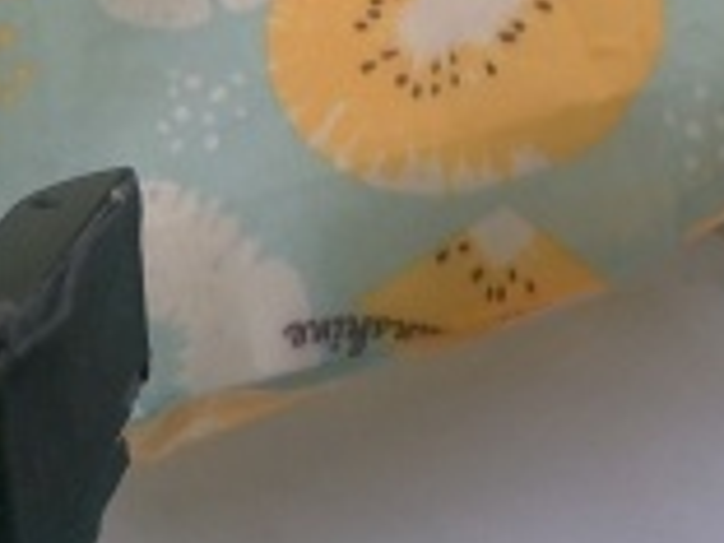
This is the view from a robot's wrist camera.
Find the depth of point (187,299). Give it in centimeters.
Around 12.6 centimeters.
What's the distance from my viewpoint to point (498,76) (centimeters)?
Estimated at 12.4 centimeters.
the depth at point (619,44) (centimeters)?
12.3 centimeters or so.
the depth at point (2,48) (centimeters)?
Roughly 12.6 centimeters from the viewpoint.
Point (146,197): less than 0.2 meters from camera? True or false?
True.
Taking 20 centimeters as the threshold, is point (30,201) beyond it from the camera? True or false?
False.
